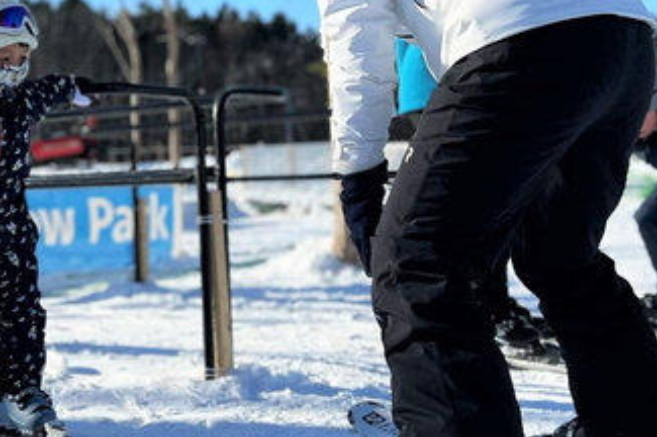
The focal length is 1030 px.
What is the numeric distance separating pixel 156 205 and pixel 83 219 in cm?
69

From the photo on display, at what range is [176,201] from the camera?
9689 mm

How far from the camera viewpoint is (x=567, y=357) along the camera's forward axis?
2.15 meters

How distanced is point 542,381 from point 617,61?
7.22 feet

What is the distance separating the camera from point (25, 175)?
114 inches

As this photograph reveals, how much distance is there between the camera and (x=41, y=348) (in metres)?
2.92

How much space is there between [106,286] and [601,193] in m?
5.46

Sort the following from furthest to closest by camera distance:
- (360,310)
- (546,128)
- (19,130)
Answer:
1. (360,310)
2. (19,130)
3. (546,128)

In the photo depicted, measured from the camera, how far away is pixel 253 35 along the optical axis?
48.7m

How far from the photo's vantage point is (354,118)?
6.07 feet

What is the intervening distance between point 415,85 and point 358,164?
212 cm

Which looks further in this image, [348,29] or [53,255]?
[53,255]

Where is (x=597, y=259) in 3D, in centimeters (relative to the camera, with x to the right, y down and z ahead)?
(52, 8, 212)

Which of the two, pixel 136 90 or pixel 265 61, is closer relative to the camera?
pixel 136 90

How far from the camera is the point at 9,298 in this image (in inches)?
112

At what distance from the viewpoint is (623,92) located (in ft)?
6.19

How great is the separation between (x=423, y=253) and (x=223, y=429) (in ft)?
5.06

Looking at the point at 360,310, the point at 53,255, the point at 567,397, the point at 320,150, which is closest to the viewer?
the point at 567,397

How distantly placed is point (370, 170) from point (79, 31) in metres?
45.7

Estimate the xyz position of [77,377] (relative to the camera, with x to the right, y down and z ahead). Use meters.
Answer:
(-0.97, 0.62, 3.91)

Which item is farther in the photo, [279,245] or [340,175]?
[279,245]

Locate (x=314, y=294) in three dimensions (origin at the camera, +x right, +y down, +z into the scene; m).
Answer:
(-0.10, 0.46, 6.39)

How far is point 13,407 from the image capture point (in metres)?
2.84
